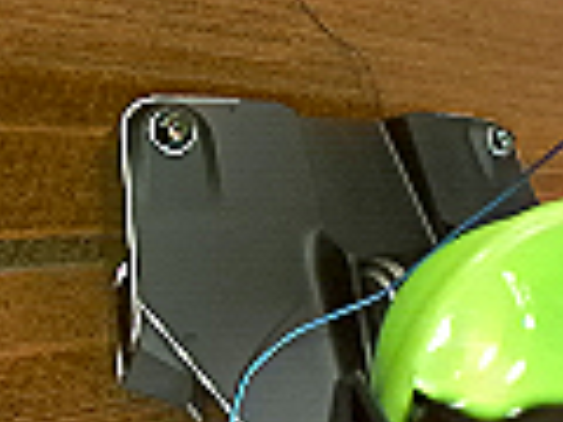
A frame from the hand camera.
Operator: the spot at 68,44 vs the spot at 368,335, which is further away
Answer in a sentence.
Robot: I think the spot at 68,44.
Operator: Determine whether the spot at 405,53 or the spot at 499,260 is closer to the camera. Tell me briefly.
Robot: Closer: the spot at 499,260
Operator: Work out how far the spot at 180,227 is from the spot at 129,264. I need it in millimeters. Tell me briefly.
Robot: About 66mm.
